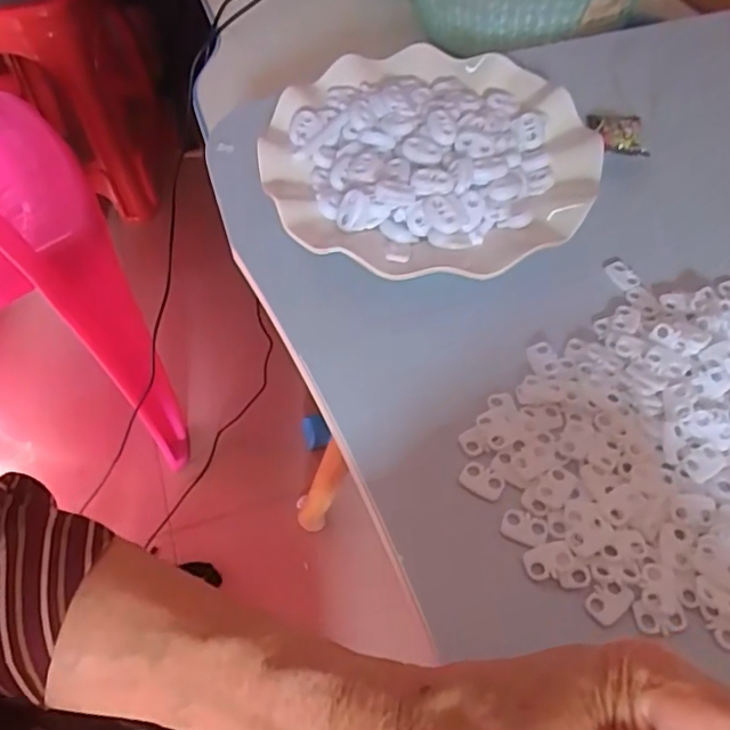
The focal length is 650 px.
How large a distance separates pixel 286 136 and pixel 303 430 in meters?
0.749

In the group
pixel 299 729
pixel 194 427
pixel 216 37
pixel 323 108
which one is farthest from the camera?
pixel 194 427

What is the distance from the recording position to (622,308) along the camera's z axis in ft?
1.034

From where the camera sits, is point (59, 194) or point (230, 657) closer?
point (230, 657)

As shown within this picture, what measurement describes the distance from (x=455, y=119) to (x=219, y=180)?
0.148 m

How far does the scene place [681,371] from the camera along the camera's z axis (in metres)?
0.289

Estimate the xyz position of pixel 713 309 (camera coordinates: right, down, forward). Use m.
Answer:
(0.166, -0.026, 0.311)

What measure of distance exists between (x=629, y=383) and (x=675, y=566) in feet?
0.261

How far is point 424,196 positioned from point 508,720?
23.6cm

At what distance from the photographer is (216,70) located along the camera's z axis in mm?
679

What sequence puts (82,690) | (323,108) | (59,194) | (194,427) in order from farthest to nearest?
1. (194,427)
2. (59,194)
3. (323,108)
4. (82,690)

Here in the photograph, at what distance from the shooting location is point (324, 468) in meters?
0.814

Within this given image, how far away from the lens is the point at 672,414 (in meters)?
0.278

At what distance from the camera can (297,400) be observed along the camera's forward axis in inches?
41.47

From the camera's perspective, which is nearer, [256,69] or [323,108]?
[323,108]

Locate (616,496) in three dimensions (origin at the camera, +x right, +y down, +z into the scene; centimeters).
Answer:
(10.0, 5.3, 26.1)

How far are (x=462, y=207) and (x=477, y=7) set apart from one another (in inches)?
10.35

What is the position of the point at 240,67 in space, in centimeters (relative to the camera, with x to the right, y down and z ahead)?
(-12.7, -30.3, 66.7)

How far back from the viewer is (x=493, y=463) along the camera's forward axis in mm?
275

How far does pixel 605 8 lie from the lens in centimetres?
49.8

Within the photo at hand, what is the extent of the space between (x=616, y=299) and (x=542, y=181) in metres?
0.076

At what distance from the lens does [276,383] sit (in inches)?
40.73

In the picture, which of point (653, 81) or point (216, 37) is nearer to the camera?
point (653, 81)
